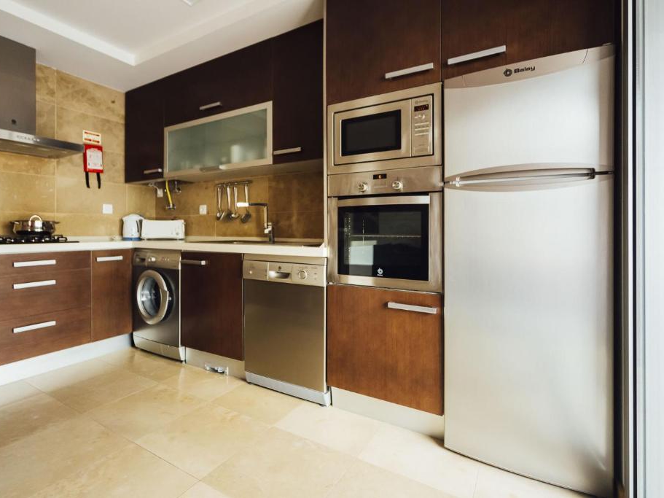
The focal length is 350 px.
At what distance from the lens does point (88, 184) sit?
120 inches

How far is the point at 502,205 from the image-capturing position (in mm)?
1492

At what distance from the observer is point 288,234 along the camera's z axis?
2.74 meters

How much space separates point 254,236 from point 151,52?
163cm

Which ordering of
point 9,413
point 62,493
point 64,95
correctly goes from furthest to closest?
point 64,95 > point 9,413 > point 62,493

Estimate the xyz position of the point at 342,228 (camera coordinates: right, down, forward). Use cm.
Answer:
(6, -11, 194)

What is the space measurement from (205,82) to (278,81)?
0.75 m

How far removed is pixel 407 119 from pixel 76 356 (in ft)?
9.27

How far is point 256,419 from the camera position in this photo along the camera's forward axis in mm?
1843

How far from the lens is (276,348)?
6.94 feet

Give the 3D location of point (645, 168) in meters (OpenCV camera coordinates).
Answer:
(1.02, -0.26, 1.20)

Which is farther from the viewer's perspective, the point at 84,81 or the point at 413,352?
the point at 84,81

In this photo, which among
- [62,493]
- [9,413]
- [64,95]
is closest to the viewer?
[62,493]

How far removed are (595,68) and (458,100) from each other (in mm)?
481

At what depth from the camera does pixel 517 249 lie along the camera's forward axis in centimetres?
147

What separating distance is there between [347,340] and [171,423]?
1.00 m

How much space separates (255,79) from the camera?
8.07 feet

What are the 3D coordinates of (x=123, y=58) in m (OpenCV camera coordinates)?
(-1.66, -1.51, 2.71)

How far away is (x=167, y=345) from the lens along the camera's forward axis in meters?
2.64

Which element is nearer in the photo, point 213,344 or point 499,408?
point 499,408

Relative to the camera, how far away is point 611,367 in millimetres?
1339

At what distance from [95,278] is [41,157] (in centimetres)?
112

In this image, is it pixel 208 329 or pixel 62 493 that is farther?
pixel 208 329
